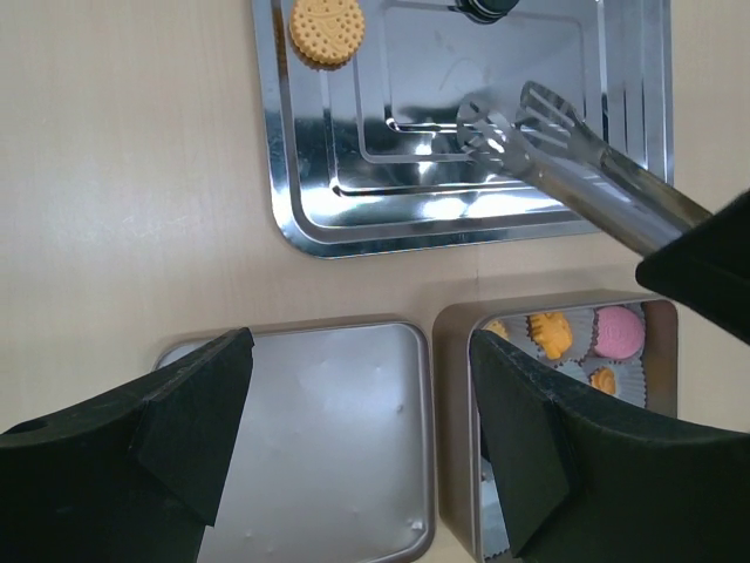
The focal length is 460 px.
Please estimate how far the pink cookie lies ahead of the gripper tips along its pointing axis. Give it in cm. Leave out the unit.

12.3

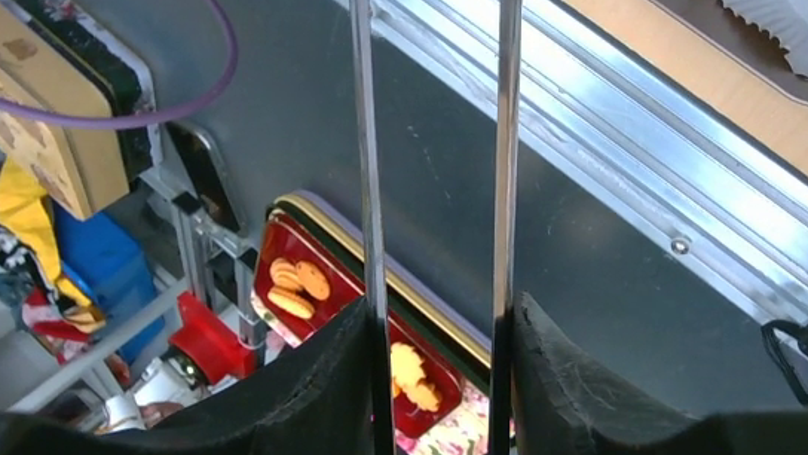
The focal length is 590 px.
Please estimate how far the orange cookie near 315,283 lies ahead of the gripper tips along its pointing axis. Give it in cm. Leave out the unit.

24.1

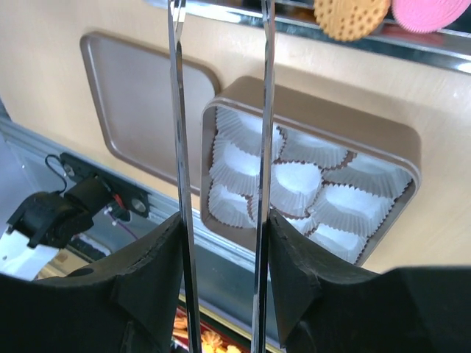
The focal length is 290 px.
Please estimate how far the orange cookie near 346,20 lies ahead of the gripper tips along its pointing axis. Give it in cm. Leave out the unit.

12.4

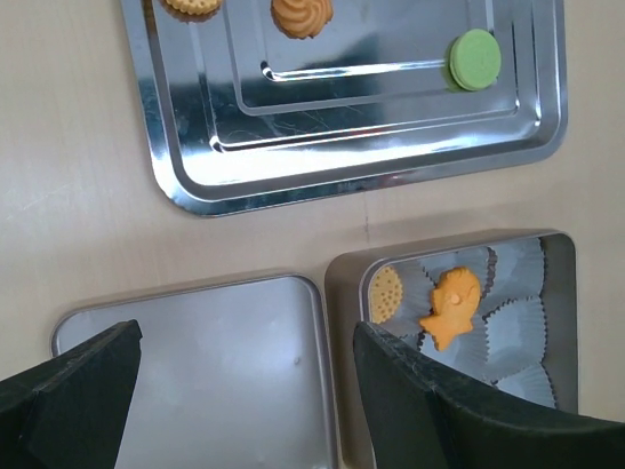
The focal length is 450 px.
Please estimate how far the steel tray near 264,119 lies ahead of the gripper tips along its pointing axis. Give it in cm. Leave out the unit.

19.9

